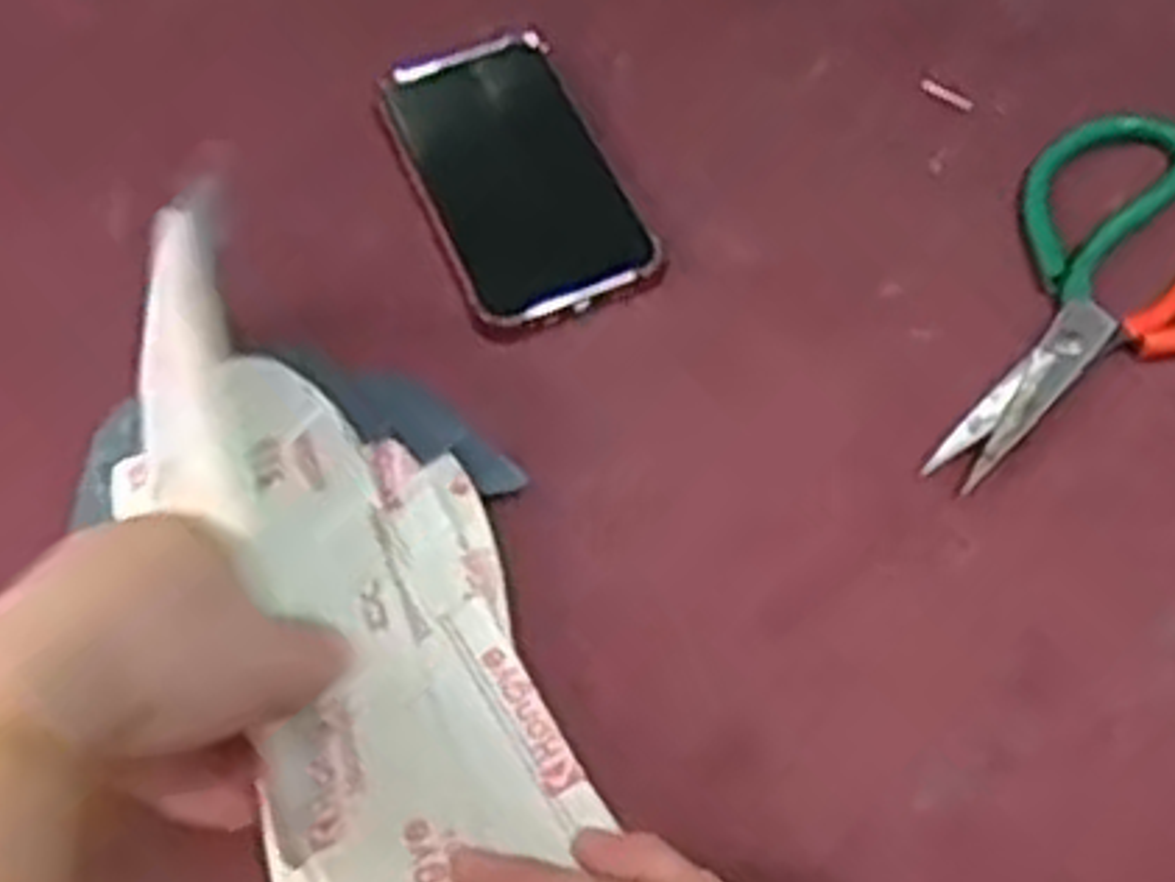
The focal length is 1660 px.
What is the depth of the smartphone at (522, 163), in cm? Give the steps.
Edges: (461, 50), (583, 314)
Actual size parallel to the image plane ≈ 11.6 cm
Apparent size = √((583 - 461)² + (314 - 50)²) = 291 px
Distance from the camera = focal length × actual size / apparent size = 1660 × 11.6 / 291 = 66.2 cm
